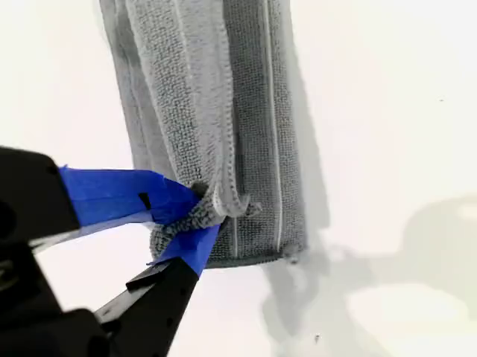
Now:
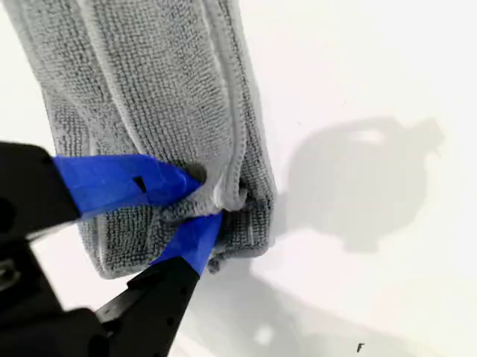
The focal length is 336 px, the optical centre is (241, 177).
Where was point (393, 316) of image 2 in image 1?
[334, 320]
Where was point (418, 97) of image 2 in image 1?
[335, 157]
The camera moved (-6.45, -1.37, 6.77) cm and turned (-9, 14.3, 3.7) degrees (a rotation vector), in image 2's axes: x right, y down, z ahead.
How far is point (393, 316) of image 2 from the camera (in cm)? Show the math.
Match in image 1: (334, 320)
Lens distortion: small
Corrected for the turn = (334, 320) rotated by (9, -14.3, -3.7) degrees = (252, 254)
Disparity in x = 252 - 393 = -141 px
Pixels from centre = 252 - 241 = 11 px
Depth = (focal length * move right - pixels from centre * move ahead) / disparity = (336 * (-6.45) - 11 * 6.77) / (-141) = (-2167.2 - 74.47) / (-141) = -2241.67 / (-141) = 15.9 cm
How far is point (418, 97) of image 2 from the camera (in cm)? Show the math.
Match in image 1: (335, 157)
Lens distortion: small
Corrected for the turn = (335, 157) rotated by (9, -14.3, -3.7) degrees = (247, 101)
Disparity in x = 247 - 418 = -171 px
Pixels from centre = 247 - 241 = 6 px
Depth = (focal length * move right - pixels from centre * move ahead) / disparity = (336 * (-6.45) - 6 * 6.77) / (-171) = (-2167.2 - 40.62) / (-171) = -2207.82 / (-171) = 12.9 cm
